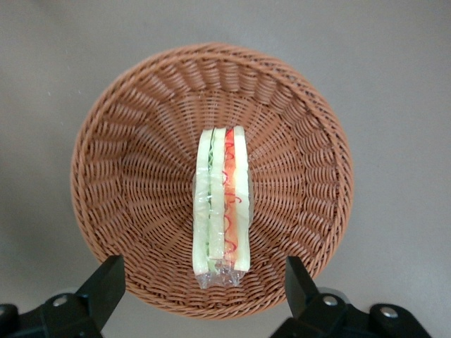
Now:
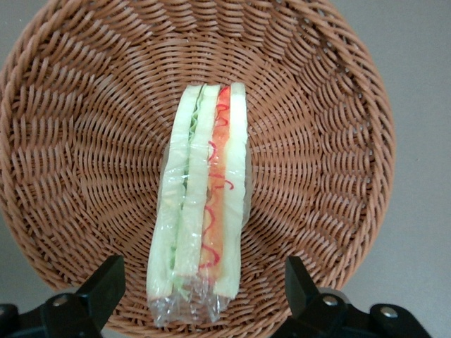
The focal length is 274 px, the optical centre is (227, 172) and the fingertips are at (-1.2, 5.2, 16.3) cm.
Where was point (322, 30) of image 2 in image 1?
[292, 89]
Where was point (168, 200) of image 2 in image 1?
[200, 213]
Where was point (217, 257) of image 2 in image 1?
[235, 246]
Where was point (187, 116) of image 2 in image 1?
[205, 154]
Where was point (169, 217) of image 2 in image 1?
[202, 224]
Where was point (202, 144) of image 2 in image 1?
[218, 173]
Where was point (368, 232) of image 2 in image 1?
[340, 224]
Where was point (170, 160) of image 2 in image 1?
[197, 186]
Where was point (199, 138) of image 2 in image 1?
[215, 169]
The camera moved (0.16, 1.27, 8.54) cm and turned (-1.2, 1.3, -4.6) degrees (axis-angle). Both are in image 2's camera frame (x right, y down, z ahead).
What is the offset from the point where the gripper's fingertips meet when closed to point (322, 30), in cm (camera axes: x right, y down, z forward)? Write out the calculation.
Same point in image 1: (292, 89)
Lens distortion: small
Corrected for the turn = (292, 89) rotated by (1.2, -1.3, 4.6) degrees = (293, 88)
Parallax in y = 88 - 30 = 58 px
Pixels from centre = 88 - 172 = -84 px
Depth = (focal length × move down - pixels from centre × move ahead) / parallax = (274 × 1.27 - (-84) × 8.54) / 58 = (347.98 - (-717.36)) / 58 = 1065.34 / 58 = 18.4 cm
Right of the camera = (x - centre x) × depth / focal length = (322 - 227) × 18.4 / 274 = 6.4 cm
Down from the camera = (y - centre y) × depth / focal length = (30 - 172) × 18.4 / 274 = -9.5 cm
Offset = (right, down, depth) - fingertips = (6.4, -9.5, 18.4) - (-1.2, 5.2, 16.3) = (7.6, -14.7, 2.1) cm
Between the fingers? no
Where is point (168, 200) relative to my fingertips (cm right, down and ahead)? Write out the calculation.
Same point in image 1: (200, 213)
Lens distortion: small
Corrected for the turn = (200, 213) rotated by (1.2, -1.3, 4.6) degrees = (191, 205)
Parallax in x = 191 - 168 = 23 px
Pixels from centre = 191 - 227 = -36 px
Depth = (focal length × move right - pixels from centre × move ahead) / parallax = (274 × 0.16 - (-36) × 8.54) / 23 = (43.84 - (-307.44)) / 23 = 351.28 / 23 = 15.3 cm
Right of the camera = (x - centre x) × depth / focal length = (168 - 227) × 15.3 / 274 = -3.3 cm
Down from the camera = (y - centre y) × depth / focal length = (200 - 172) × 15.3 / 274 = 1.6 cm
Offset = (right, down, depth) - fingertips = (-3.3, 1.6, 15.3) - (-1.2, 5.2, 16.3) = (-2.1, -3.6, -1.0) cm
Between the fingers? no
